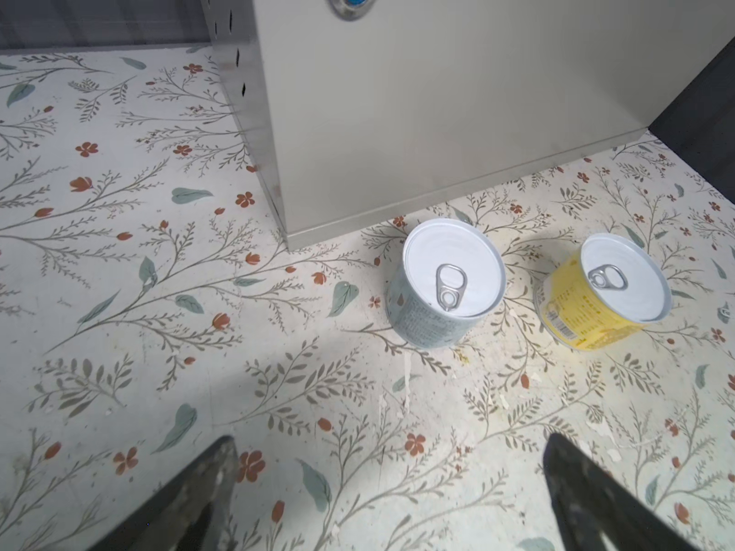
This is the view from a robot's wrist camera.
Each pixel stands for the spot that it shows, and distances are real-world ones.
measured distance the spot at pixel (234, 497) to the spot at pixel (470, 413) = 6.3 inches
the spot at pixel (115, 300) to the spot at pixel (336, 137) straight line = 7.4 inches
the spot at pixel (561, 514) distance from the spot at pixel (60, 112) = 17.8 inches
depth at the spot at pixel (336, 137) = 7.8 inches
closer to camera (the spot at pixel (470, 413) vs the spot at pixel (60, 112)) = the spot at pixel (470, 413)
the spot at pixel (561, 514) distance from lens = 3.2 inches
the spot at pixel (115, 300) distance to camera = 9.1 inches
